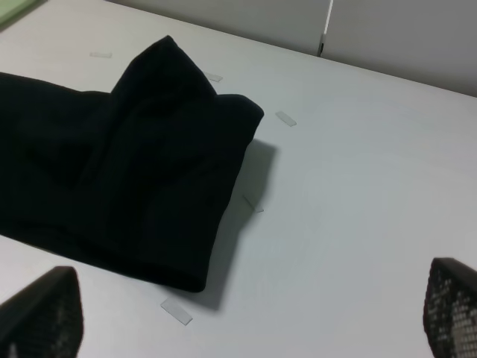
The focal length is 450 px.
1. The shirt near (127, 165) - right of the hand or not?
No.
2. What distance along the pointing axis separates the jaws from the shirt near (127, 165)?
0.301 metres.
